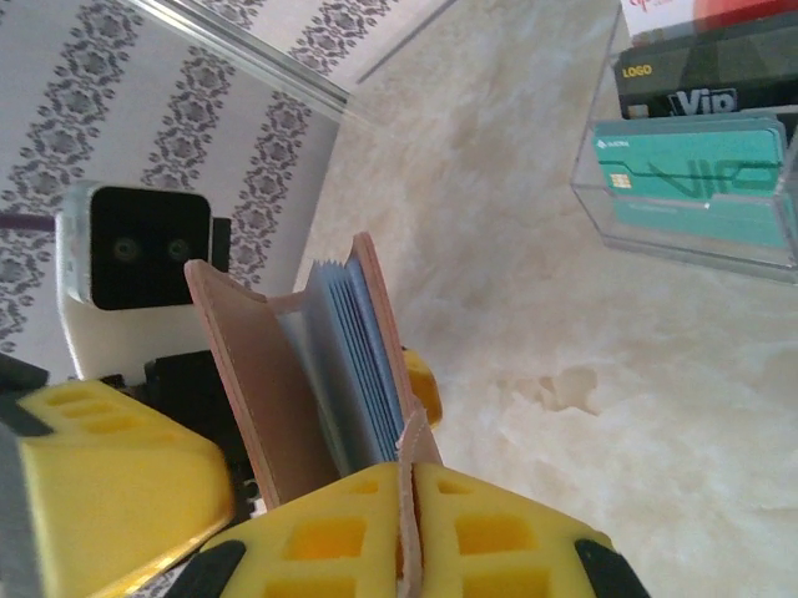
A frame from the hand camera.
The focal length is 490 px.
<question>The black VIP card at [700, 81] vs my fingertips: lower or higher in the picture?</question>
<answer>higher</answer>
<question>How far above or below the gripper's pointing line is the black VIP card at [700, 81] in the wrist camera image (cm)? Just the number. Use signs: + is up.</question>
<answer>+6.8</answer>
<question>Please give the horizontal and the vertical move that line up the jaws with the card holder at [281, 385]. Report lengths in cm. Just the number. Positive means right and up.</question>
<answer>-3.0, +0.0</answer>
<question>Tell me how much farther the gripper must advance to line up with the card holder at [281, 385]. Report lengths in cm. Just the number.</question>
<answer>3.4</answer>
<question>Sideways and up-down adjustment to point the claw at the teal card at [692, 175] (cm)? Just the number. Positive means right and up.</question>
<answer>+13.0, +3.0</answer>
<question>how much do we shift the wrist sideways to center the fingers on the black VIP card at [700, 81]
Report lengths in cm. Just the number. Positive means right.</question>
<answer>+13.0</answer>
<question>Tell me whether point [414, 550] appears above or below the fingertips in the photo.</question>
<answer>below</answer>
